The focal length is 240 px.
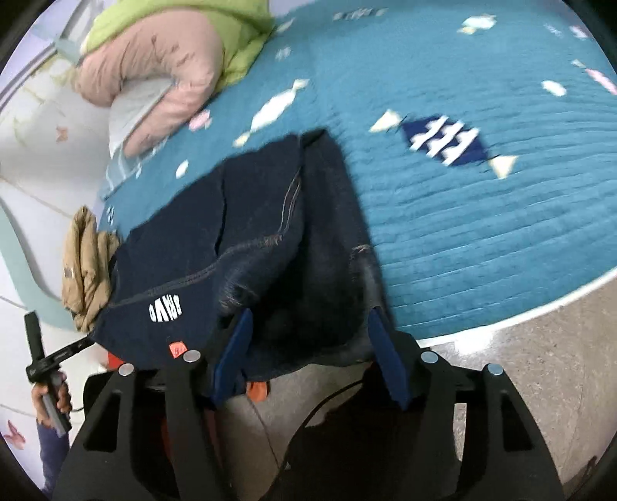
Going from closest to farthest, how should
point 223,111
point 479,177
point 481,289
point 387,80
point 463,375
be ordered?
point 463,375 → point 481,289 → point 479,177 → point 387,80 → point 223,111

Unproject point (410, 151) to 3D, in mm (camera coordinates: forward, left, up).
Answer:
(230, -113, 112)

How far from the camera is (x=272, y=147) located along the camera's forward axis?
0.865 ft

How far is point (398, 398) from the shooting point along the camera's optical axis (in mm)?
65

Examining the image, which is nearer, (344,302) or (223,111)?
(344,302)

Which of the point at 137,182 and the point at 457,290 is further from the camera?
the point at 137,182

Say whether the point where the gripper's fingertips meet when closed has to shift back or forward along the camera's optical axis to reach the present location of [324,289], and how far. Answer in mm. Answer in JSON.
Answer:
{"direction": "forward", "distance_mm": 80}

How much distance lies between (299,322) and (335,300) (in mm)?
38

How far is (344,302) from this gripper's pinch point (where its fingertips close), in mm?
80

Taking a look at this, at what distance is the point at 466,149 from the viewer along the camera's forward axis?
0.20 m

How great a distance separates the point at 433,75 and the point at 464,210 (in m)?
0.23

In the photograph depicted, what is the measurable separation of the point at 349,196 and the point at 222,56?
1.896 ft

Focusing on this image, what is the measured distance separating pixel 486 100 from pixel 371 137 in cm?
18.1

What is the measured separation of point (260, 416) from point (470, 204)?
0.82 meters

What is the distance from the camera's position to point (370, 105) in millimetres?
274

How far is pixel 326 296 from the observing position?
20.7 centimetres

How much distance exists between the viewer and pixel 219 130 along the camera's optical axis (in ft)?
1.41

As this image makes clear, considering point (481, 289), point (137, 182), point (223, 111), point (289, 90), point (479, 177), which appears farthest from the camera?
point (137, 182)

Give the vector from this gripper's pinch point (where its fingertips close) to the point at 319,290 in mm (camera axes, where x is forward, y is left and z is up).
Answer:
(81, -8, 3)

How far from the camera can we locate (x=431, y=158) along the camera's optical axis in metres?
0.22

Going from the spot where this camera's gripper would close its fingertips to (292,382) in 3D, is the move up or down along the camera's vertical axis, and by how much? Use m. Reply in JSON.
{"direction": "down", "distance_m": 0.358}

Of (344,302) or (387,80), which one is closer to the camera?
(344,302)

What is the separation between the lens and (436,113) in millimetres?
227

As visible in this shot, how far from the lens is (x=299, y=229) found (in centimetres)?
21.7

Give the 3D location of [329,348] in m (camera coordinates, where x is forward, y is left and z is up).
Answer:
(0.204, -0.018, -0.088)

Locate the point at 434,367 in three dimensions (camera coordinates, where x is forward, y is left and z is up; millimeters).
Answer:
(65, -42, -38)

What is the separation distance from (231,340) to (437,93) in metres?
0.35
